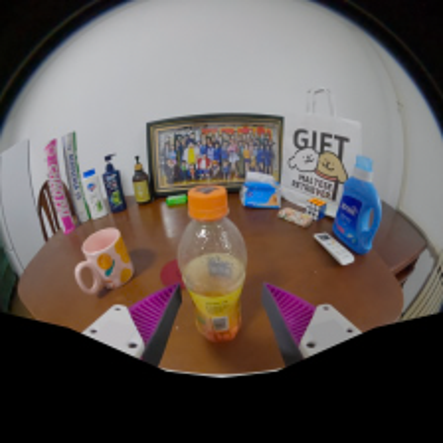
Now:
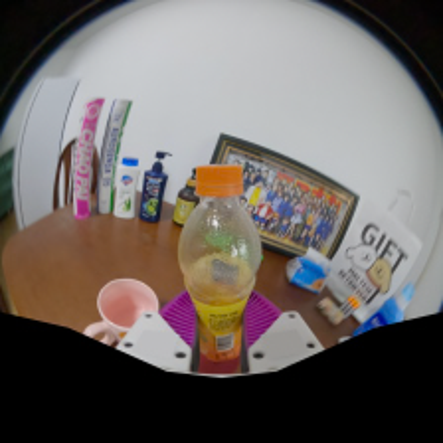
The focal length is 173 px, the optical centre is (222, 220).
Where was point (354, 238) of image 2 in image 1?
[290, 148]
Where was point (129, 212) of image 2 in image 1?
[102, 211]
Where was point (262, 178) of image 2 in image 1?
[191, 140]
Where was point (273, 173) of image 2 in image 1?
[199, 131]
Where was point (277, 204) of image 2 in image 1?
[212, 153]
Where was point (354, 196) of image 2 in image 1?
[280, 119]
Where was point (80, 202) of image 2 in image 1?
[64, 219]
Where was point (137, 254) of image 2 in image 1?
hidden
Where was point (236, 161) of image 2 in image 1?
[166, 137]
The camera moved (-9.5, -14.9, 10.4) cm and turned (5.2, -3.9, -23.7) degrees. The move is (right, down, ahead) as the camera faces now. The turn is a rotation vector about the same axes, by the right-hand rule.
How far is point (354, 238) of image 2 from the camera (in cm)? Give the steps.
In image 1: (290, 148)
Lens distortion: too large to triangulate
Depth by eye ≈ 47.3 cm
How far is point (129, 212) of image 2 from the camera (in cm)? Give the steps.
In image 1: (102, 211)
Lens distortion: too large to triangulate
Depth by eye ≈ 53.7 cm
